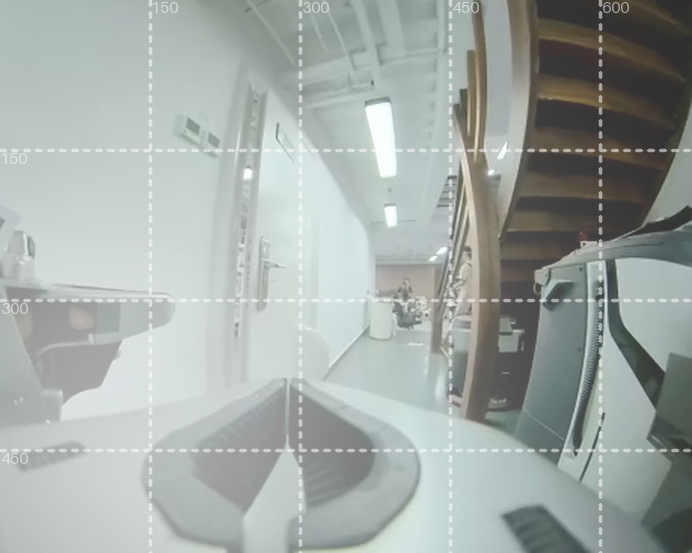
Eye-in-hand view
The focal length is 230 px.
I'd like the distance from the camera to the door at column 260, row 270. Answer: ~96.4 cm.
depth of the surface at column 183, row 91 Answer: ~55.4 cm.
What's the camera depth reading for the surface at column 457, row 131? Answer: ~156.8 cm.
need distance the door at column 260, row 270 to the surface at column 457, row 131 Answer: ~177.9 cm.
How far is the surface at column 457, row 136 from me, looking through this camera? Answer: ~159.0 cm.
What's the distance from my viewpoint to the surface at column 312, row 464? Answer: ~8.2 cm.
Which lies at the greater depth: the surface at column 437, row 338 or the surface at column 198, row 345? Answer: The surface at column 437, row 338.
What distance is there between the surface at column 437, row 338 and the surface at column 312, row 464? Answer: ~361.0 cm.
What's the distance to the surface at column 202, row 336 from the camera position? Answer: ~73.7 cm.
